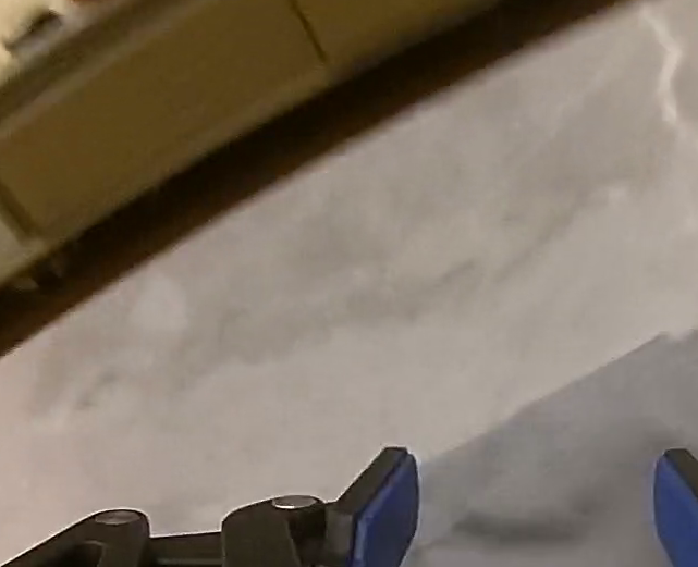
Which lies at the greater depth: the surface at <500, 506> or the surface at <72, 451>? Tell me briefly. the surface at <72, 451>
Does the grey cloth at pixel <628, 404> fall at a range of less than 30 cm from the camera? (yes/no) yes
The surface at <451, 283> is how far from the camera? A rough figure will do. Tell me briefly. Roughly 28 cm from the viewpoint.
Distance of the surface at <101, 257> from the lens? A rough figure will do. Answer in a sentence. The camera is 147 cm from the surface at <101, 257>.
